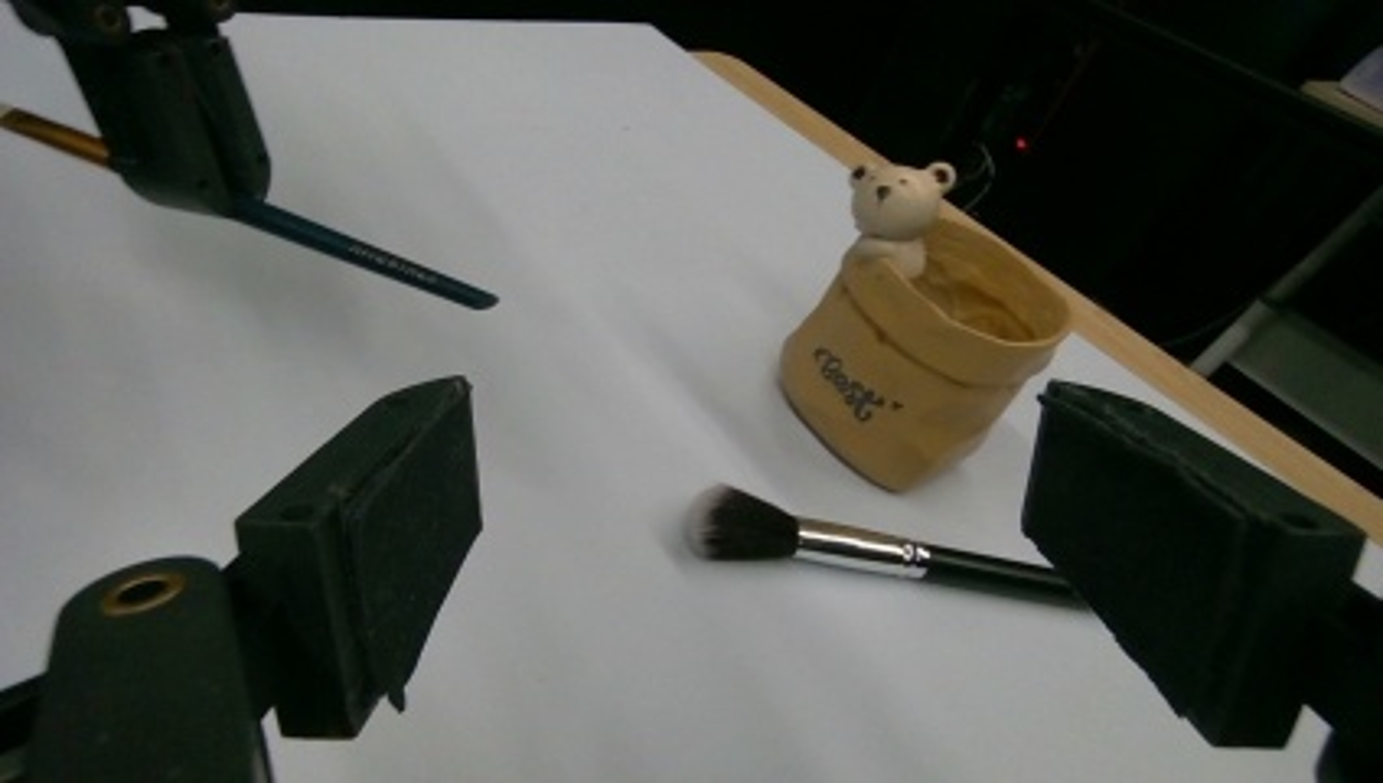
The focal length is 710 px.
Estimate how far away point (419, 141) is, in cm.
36.3
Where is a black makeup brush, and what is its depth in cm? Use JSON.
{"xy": [742, 530], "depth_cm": 21.7}
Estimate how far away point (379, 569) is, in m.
0.070
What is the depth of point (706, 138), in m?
0.455
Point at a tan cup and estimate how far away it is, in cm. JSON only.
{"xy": [914, 353], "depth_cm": 22.8}
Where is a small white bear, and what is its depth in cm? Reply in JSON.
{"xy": [901, 190], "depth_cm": 22.1}
